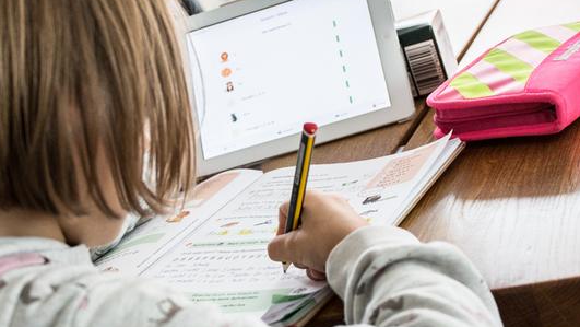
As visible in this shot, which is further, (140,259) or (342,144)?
(342,144)

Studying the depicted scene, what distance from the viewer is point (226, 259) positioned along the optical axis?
0.84 meters

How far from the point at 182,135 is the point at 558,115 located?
372 mm

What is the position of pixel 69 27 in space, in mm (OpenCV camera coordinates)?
(-141, -86, 602)

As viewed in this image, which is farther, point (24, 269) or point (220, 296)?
point (220, 296)

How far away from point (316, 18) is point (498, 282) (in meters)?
0.57

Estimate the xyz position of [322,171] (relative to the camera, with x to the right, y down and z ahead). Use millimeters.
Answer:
(36, 8, 1031)

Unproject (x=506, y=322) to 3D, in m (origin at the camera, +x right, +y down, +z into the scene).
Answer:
(0.15, 0.11, 0.66)

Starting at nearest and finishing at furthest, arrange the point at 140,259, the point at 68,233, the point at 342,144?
the point at 68,233 < the point at 140,259 < the point at 342,144

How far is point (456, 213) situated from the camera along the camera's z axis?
0.80 meters

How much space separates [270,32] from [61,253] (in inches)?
23.4

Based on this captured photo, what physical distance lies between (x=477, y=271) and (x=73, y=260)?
10.8 inches

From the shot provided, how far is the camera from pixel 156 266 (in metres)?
0.87

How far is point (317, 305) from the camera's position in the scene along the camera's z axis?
0.72m

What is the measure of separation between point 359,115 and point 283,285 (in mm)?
415

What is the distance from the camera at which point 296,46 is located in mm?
1152

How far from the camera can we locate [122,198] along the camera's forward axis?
670mm

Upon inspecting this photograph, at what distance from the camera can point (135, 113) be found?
634mm

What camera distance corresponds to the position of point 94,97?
0.61 meters

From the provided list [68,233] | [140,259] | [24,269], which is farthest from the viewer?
[140,259]

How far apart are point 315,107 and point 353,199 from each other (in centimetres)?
28

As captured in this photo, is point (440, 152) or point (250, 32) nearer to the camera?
point (440, 152)

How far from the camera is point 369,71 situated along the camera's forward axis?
3.73 ft
